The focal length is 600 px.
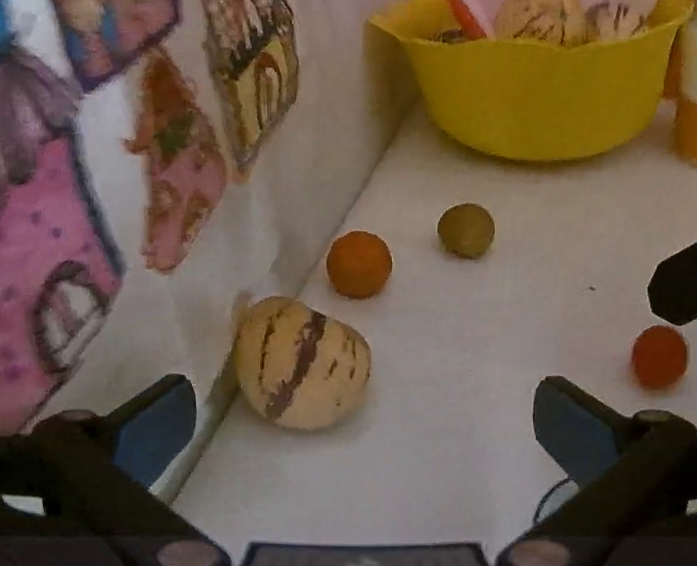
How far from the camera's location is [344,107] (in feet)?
1.047

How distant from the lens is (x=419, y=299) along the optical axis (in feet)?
0.894

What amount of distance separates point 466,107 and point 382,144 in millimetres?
73

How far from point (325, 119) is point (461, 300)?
113 millimetres

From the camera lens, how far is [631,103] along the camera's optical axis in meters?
0.319

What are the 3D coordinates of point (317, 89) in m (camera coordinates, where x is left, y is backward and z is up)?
(0.015, -0.276, 0.093)

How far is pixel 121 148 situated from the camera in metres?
0.136

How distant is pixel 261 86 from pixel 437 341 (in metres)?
0.126

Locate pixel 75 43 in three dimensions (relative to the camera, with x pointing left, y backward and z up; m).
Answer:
(0.061, -0.115, 0.052)

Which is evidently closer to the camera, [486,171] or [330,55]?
[330,55]

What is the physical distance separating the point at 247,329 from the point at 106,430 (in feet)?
0.342

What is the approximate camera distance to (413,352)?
243mm

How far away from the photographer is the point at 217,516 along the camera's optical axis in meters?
0.185

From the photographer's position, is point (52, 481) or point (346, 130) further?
point (346, 130)

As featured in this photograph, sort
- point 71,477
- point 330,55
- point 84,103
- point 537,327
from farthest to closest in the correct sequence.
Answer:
point 330,55, point 537,327, point 84,103, point 71,477

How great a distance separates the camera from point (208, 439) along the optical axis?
0.211m

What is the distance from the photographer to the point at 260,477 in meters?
0.198

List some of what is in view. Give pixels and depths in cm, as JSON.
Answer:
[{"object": "orange fruit", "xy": [358, 264], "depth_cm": 26.7}, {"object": "striped cream melon", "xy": [301, 363], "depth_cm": 19.1}, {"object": "small red fruit", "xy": [660, 357], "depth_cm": 20.1}, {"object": "yellow bowl", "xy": [534, 91], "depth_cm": 30.5}]
